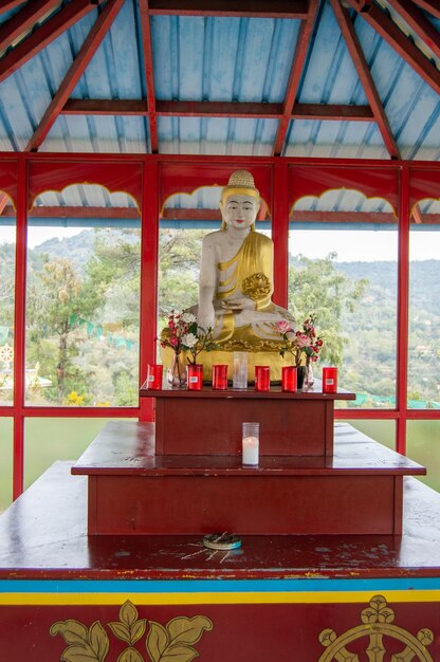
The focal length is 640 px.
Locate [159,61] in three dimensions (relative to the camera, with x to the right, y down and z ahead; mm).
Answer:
(-444, -1964, 4672)

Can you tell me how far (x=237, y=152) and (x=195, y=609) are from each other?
154 inches

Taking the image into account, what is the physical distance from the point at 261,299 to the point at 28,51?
7.56ft

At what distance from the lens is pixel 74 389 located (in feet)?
17.0

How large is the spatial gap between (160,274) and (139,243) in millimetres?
304

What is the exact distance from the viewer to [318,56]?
15.4 ft

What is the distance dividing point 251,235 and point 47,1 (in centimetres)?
189

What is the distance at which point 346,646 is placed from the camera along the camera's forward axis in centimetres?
229

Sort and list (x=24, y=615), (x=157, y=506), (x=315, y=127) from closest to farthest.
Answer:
(x=24, y=615)
(x=157, y=506)
(x=315, y=127)

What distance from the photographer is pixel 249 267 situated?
149 inches

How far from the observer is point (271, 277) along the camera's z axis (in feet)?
12.6

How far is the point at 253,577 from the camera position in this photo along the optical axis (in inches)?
88.7

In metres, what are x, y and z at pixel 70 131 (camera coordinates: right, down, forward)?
(-1.19, -1.59, 5.10)

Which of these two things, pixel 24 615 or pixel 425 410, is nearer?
pixel 24 615

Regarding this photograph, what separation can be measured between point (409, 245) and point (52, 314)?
2969mm

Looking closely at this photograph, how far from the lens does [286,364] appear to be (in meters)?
3.37

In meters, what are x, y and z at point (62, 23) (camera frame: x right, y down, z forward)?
(-1.01, -1.98, 4.14)

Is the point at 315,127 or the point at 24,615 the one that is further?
the point at 315,127

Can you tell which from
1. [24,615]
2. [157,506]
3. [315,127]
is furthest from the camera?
[315,127]

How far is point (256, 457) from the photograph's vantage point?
2.69 m

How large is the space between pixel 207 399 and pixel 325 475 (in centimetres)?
62

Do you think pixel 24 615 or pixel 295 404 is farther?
pixel 295 404

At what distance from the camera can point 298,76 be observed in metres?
4.52
